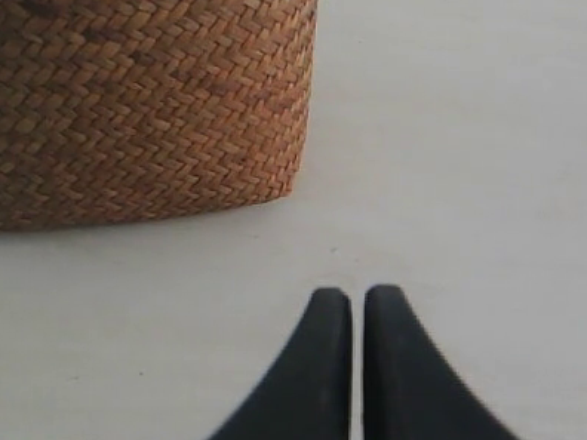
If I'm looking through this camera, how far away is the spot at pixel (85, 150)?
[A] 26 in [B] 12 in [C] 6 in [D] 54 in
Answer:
[B] 12 in
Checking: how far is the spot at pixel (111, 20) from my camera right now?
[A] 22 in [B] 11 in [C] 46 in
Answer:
[B] 11 in
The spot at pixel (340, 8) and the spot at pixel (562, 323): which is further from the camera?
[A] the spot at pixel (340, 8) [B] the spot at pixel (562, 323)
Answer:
[A] the spot at pixel (340, 8)
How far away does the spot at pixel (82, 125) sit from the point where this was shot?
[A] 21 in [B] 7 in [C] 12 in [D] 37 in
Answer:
[C] 12 in
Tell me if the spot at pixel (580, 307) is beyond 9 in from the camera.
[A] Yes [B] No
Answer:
[A] Yes
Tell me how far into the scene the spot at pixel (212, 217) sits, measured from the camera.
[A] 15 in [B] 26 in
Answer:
[A] 15 in
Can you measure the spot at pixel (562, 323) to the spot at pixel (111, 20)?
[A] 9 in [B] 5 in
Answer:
[A] 9 in
